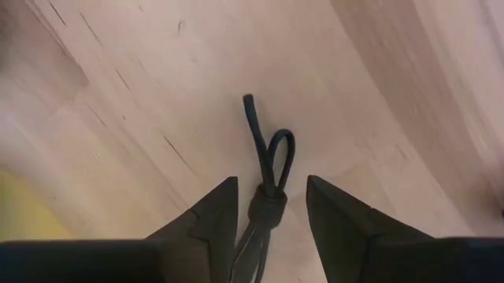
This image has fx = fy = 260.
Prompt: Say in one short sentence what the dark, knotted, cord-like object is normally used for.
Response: A cord like this is normally used for tying or fastening things.

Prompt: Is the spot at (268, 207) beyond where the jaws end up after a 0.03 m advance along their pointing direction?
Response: No

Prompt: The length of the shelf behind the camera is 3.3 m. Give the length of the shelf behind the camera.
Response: 3.3 m

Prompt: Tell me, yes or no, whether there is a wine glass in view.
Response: No, there isn't.

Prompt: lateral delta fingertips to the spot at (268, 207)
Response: 0.001 m to the left

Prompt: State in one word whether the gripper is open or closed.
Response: Open

